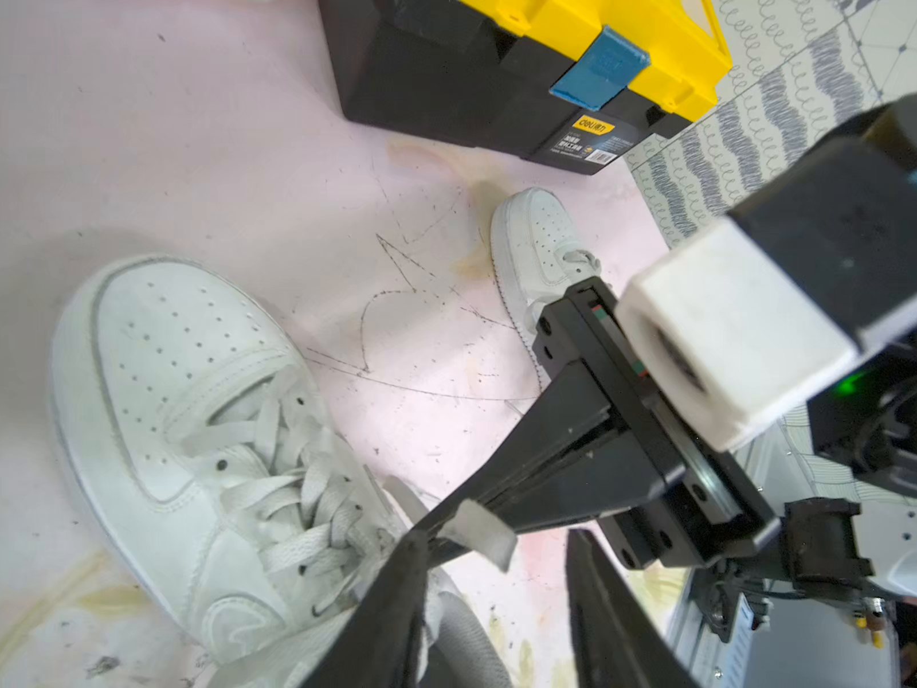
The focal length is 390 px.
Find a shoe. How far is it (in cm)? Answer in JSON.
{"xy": [540, 256], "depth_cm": 32.8}
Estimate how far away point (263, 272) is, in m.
0.242
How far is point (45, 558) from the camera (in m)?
0.163
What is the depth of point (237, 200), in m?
0.243
